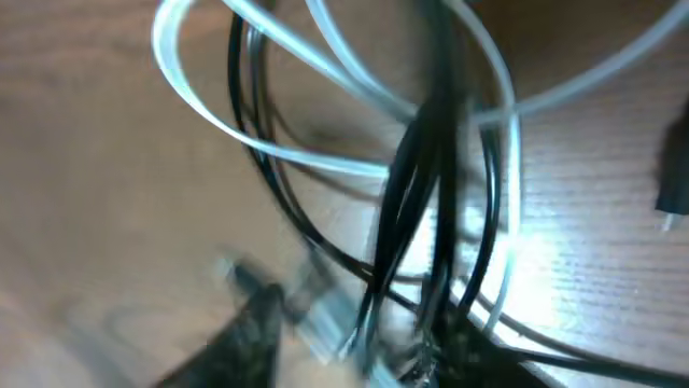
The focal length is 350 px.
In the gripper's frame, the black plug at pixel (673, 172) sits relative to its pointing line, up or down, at 30 mm up.
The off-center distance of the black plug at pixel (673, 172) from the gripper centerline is 107 mm to the right.
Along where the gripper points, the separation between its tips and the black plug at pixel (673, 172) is 33 mm.
